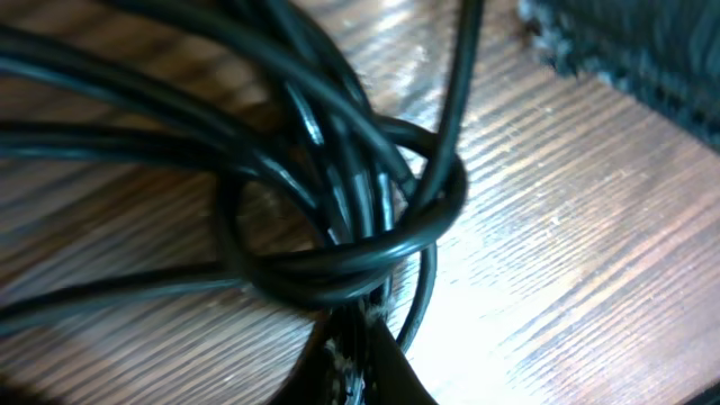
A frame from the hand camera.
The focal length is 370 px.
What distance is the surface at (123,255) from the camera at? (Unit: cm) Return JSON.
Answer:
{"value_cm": 7.4}
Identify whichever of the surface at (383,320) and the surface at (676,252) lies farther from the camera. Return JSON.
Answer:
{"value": "surface at (676,252)"}
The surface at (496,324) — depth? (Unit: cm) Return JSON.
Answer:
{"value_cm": 13.0}
